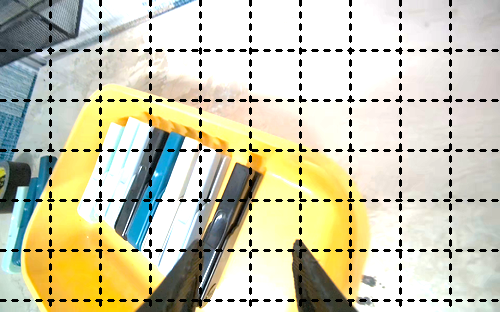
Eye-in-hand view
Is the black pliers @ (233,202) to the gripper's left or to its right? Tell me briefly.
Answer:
That's left.
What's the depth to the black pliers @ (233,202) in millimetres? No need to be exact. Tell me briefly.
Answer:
It's about 178mm away.
